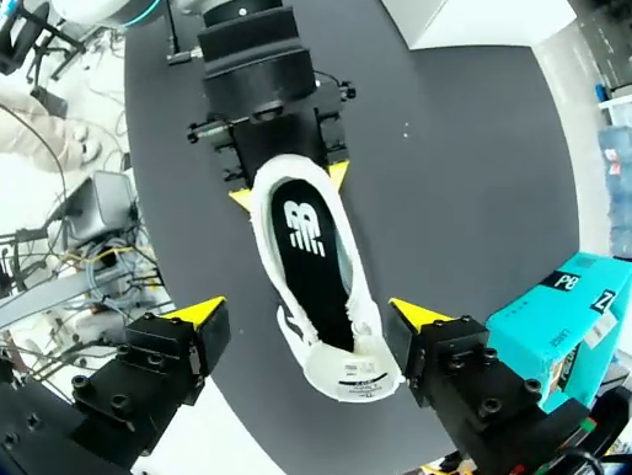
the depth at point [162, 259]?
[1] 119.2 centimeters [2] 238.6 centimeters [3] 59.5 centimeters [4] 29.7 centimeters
[4] 29.7 centimeters

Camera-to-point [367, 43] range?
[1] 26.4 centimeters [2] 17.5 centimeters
[1] 26.4 centimeters

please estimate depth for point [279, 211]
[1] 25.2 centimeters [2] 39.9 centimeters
[1] 25.2 centimeters

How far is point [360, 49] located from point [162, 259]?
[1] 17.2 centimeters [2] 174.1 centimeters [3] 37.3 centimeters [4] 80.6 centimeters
[3] 37.3 centimeters

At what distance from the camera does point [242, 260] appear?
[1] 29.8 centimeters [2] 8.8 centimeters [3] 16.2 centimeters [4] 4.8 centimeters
[1] 29.8 centimeters

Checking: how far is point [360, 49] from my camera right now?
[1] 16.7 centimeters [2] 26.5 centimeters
[2] 26.5 centimeters

